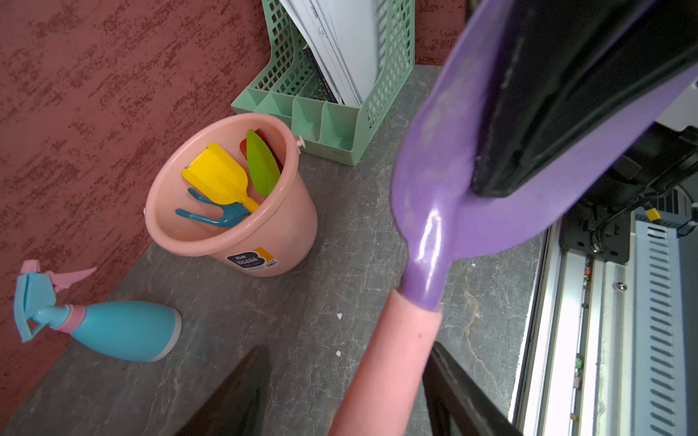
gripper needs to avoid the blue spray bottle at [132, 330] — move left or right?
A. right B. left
A
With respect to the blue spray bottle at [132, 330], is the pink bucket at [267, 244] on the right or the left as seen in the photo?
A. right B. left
A
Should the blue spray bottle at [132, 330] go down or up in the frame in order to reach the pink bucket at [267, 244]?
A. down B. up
B
